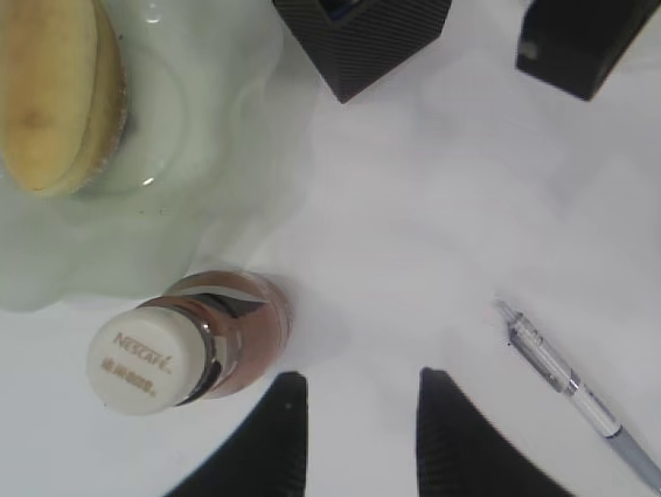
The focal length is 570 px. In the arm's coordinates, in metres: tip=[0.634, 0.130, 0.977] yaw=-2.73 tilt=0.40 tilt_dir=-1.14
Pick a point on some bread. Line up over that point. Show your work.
Bread: pixel (55, 73)
Spot straight below the gripper: (357, 328)
Offset right in the picture ≈ -0.143 m
Offset up in the picture ≈ 0.124 m
Picture right, in the arm's axes = (cos(yaw), sin(yaw)) = (cos(-2.73), sin(-2.73)) = (-0.916, -0.400)
Picture up, in the arm's axes = (-sin(yaw), cos(yaw)) = (0.400, -0.916)
Move = offset right × picture right + offset up × picture up = -0.143 × (-0.916, -0.400) + 0.124 × (0.400, -0.916) = (0.181, -0.056) m
Goal = tip + move = (0.634, 0.130) + (0.181, -0.056) = (0.815, 0.074) m
Length of the move = √(0.181² + (-0.056)²) = 0.189 m
Lined up before moving (within 0.02 m)? 0.189 ≥ 0.02, so no
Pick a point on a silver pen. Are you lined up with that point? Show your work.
Silver pen: pixel (526, 338)
Spot straight below the gripper: (357, 328)
Offset right in the picture ≈ 0.096 m
Offset up in the picture ≈ -0.004 m
Picture right, in the arm's axes = (cos(yaw), sin(yaw)) = (cos(-2.73), sin(-2.73)) = (-0.916, -0.400)
Picture up, in the arm's axes = (-sin(yaw), cos(yaw)) = (0.400, -0.916)
Move = offset right × picture right + offset up × picture up = 0.096 × (-0.916, -0.400) + (-0.004) × (0.400, -0.916) = (-0.090, -0.035) m
Goal = tip + move = (0.634, 0.130) + (-0.090, -0.035) = (0.544, 0.095) m
Length of the move = √((-0.090)² + (-0.035)²) = 0.097 m
Lined up (within 0.02 m)? 0.097 ≥ 0.02, so no
